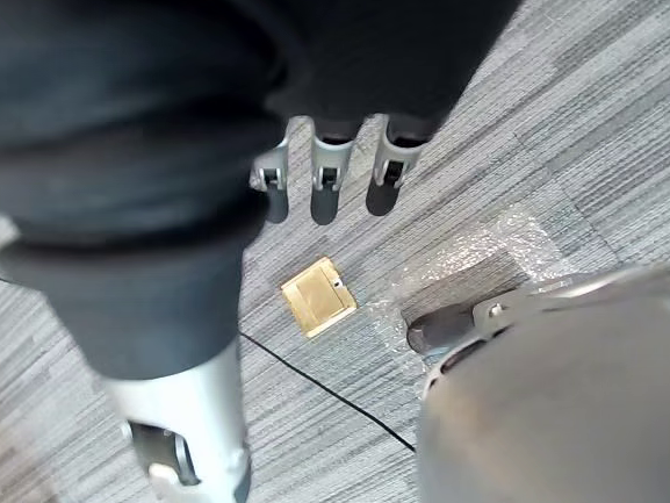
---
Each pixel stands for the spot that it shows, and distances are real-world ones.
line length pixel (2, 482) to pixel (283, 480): 32.0 inches.
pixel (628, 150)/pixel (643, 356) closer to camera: Pixel (643, 356).
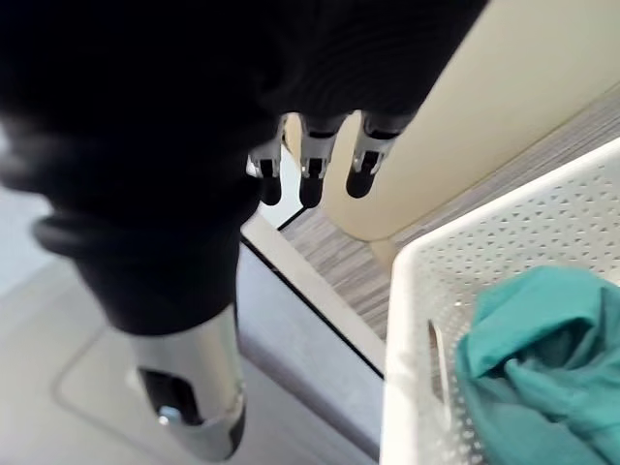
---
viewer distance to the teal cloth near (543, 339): 7.4 inches.
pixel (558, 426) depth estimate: 6.1 inches.
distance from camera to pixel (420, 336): 9.0 inches.
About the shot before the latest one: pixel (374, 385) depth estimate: 23.9 inches.
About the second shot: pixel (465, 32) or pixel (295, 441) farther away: Pixel (295, 441).
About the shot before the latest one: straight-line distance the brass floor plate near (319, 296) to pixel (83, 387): 24.6 inches.
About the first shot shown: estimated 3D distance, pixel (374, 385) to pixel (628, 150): 21.2 inches.
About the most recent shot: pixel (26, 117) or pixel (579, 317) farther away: Pixel (579, 317).
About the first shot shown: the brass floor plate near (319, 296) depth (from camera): 25.4 inches.
